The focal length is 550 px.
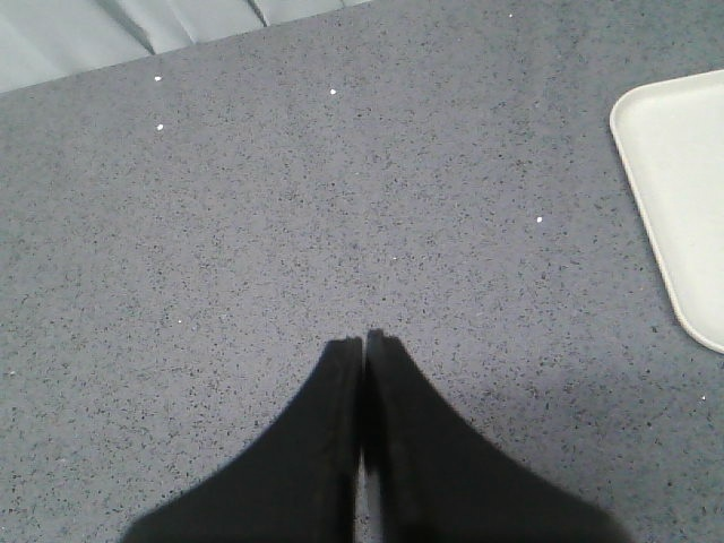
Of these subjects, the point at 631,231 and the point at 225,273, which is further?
the point at 225,273

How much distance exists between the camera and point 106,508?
39.8cm

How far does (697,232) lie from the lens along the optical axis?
0.38m

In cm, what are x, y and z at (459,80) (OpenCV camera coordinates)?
(8.9, -15.1, 50.9)

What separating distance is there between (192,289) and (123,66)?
13.23 inches

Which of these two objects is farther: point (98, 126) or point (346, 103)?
point (98, 126)

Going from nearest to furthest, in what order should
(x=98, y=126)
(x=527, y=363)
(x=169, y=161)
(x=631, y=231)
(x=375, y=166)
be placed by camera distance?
1. (x=527, y=363)
2. (x=631, y=231)
3. (x=375, y=166)
4. (x=169, y=161)
5. (x=98, y=126)

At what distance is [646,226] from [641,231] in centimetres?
1.5

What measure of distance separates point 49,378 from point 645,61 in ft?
1.84

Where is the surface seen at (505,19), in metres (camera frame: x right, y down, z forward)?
(0.135, -0.216, 0.532)

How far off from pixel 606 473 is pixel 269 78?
464 millimetres

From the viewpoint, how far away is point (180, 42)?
64.1cm

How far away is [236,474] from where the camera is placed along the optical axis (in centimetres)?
7.0

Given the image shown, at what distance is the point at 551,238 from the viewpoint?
41.0cm

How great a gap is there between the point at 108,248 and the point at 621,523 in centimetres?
46.1

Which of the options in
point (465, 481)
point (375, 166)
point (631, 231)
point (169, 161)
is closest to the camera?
point (465, 481)

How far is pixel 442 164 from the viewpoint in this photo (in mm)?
468

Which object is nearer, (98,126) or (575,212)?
(575,212)

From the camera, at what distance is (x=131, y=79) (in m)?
0.64

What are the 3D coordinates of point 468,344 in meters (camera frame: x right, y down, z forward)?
(0.074, 0.068, 0.387)

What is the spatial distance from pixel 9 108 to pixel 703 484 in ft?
2.54

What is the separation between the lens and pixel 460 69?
20.30 inches

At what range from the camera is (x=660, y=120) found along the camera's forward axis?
1.413 feet
